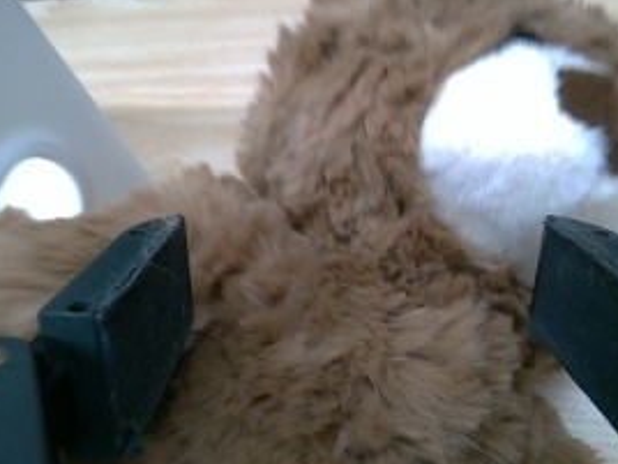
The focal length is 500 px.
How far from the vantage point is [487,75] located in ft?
0.351

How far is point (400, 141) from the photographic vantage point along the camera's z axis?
0.112 meters

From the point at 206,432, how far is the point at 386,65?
0.089m

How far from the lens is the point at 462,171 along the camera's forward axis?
0.348ft

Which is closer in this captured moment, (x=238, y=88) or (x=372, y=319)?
(x=372, y=319)

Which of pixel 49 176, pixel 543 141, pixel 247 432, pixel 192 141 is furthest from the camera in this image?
pixel 192 141

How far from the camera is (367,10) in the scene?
13.1cm

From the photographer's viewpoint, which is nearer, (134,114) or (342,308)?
(342,308)

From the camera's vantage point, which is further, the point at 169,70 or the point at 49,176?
the point at 169,70

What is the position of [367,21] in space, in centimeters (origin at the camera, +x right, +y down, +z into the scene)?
(1.5, -5.4, 12.8)

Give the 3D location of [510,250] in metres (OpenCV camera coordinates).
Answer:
(0.040, 0.004, 0.097)

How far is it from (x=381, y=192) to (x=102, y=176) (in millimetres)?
100

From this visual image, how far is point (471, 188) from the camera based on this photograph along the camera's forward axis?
0.347 feet

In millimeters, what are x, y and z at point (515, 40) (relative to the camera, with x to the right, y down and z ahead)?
(47, -43, 112)

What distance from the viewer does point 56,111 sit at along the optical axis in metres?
0.143

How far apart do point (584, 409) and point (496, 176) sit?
119mm

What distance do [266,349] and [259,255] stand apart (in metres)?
0.021

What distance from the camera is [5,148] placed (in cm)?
12.9

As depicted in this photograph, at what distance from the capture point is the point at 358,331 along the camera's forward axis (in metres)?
0.095

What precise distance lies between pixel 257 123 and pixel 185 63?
20.8 centimetres

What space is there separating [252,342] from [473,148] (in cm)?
6.0

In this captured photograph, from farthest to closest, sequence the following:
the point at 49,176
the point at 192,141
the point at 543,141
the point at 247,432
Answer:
the point at 192,141 > the point at 49,176 > the point at 543,141 > the point at 247,432

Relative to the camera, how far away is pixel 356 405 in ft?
0.255
